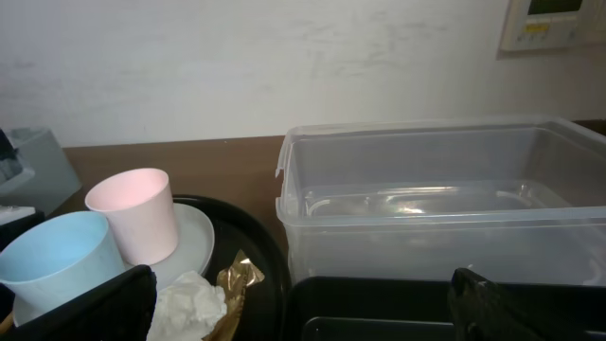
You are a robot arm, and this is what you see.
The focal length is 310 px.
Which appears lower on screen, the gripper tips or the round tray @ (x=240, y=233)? the gripper tips
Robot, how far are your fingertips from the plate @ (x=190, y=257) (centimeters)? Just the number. 27.0
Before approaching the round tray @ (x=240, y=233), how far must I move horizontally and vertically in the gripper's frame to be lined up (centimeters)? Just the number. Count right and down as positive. -7.0, 14.5
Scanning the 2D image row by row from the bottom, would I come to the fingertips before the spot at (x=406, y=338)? no
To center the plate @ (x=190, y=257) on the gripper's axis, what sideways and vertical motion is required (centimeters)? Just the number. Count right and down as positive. -11.9, 15.2
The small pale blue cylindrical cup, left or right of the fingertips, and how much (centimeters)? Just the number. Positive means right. -20.9
